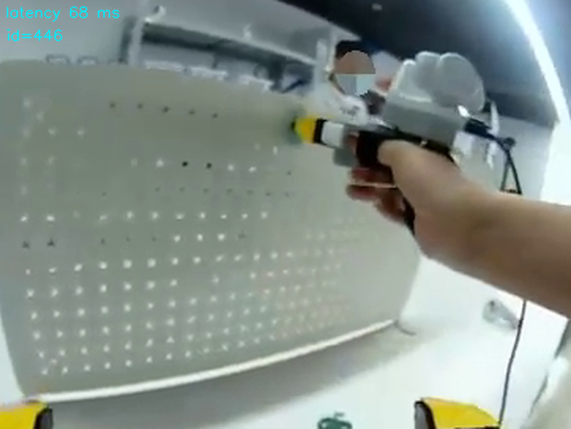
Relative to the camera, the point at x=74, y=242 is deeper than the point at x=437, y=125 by 4.1 cm.
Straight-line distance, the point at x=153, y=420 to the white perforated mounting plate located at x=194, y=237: 22.1 cm.
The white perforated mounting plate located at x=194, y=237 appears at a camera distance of 34.4 cm.
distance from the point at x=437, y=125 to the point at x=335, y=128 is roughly 9.6 cm
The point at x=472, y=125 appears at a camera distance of 23.1 cm.
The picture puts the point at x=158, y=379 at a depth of 36.5 cm.
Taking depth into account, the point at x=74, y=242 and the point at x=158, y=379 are 21.4 cm apart.
